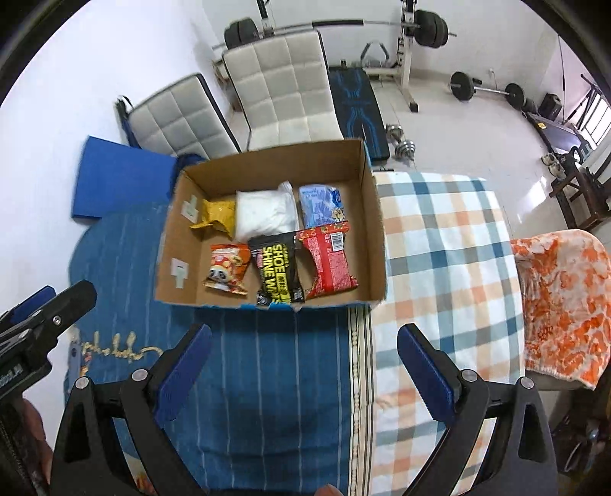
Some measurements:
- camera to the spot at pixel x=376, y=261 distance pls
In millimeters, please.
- 310 mm
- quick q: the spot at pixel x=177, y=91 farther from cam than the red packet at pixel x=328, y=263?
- Yes
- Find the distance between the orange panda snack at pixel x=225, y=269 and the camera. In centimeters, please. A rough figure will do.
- 39 cm
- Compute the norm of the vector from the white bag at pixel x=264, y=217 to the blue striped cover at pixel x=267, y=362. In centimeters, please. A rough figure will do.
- 24 cm
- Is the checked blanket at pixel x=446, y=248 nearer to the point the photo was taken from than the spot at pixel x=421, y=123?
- Yes
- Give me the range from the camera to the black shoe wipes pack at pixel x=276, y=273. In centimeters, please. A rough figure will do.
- 38 cm
